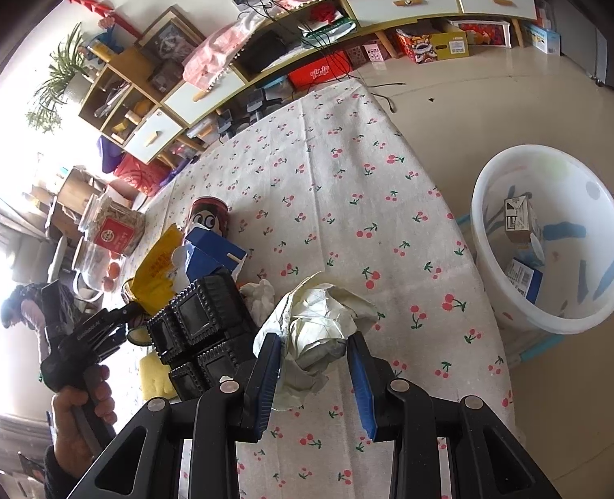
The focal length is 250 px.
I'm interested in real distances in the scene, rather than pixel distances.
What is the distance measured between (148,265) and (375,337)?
27.4 cm

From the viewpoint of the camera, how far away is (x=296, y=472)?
14.4 centimetres

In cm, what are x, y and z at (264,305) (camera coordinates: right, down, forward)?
(-3.7, 4.8, 21.1)

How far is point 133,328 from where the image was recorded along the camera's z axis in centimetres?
23.7

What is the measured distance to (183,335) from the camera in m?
0.189

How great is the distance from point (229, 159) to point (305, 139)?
149 mm

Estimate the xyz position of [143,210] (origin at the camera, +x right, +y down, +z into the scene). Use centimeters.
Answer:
(-39.7, -10.4, 51.3)

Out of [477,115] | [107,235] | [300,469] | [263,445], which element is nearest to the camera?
[300,469]

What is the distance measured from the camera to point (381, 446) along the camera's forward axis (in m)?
0.129

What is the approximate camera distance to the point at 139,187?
135.8 centimetres

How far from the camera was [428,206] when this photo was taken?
0.195 metres

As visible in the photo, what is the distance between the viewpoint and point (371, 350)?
0.164m

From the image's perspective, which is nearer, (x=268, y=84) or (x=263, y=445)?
(x=263, y=445)

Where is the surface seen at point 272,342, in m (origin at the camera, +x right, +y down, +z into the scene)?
(-0.015, 0.040, 0.102)

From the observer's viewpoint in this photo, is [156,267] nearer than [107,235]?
Yes

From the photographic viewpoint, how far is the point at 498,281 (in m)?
0.151

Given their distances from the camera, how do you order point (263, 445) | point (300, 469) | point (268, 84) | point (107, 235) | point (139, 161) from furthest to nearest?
point (139, 161) → point (268, 84) → point (107, 235) → point (263, 445) → point (300, 469)

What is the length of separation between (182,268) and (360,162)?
0.216m

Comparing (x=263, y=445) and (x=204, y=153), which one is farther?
(x=204, y=153)

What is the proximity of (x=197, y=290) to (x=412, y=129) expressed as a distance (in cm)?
72.1

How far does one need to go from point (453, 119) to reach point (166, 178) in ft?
5.114

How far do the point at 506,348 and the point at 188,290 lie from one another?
0.392 meters

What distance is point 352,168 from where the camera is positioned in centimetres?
24.7
